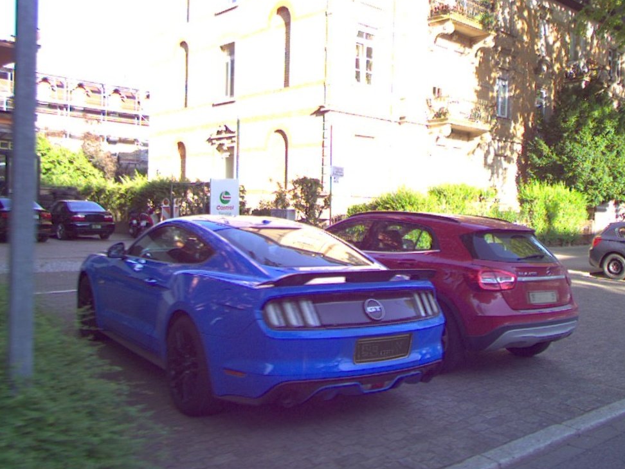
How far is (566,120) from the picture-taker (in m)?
29.2

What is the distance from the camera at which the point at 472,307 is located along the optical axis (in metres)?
5.79

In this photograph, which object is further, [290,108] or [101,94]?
[101,94]

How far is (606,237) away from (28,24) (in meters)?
15.3

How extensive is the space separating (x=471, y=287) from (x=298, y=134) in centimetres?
1782

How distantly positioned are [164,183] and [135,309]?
17.8m

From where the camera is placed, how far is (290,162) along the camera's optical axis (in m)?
23.4

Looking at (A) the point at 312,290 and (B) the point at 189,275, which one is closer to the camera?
(A) the point at 312,290

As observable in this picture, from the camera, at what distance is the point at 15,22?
9.88ft

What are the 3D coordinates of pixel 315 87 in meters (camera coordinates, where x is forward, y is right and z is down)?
(22.41, 0.10, -5.02)

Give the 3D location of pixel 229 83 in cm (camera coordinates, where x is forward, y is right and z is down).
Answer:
(2662, -346, -611)

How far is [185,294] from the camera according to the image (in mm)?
4639

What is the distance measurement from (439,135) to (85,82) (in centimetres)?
3688

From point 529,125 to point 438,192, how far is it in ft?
39.9

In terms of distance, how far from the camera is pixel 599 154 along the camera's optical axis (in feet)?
89.0

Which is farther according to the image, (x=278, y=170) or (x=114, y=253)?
(x=278, y=170)

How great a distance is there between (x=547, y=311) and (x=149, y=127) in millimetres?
28245

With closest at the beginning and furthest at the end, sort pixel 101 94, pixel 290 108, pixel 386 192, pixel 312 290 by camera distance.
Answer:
pixel 312 290
pixel 386 192
pixel 290 108
pixel 101 94

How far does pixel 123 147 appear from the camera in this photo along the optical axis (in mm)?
53828

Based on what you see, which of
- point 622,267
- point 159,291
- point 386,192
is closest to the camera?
point 159,291

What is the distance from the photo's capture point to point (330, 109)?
21837 mm

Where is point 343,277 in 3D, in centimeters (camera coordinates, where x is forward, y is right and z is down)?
(436, 21, 28)

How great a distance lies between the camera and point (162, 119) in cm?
3064
